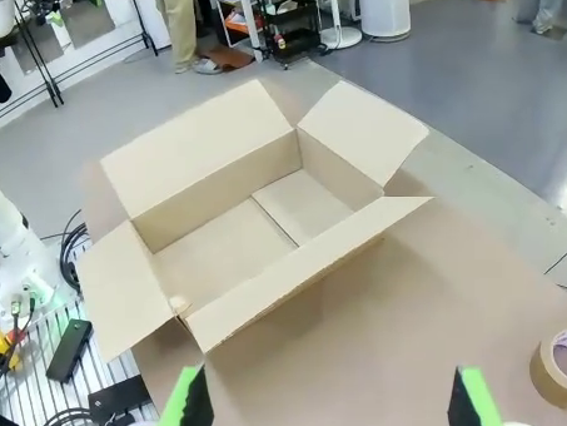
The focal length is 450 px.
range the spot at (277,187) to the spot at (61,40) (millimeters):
3731
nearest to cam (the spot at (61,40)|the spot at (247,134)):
spot at (247,134)
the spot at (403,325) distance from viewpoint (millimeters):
613
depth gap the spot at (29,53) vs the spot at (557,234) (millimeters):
1743
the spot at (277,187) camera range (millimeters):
868
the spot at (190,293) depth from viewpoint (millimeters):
731
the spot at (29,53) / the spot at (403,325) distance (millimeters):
4110
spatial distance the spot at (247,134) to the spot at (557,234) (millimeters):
1560
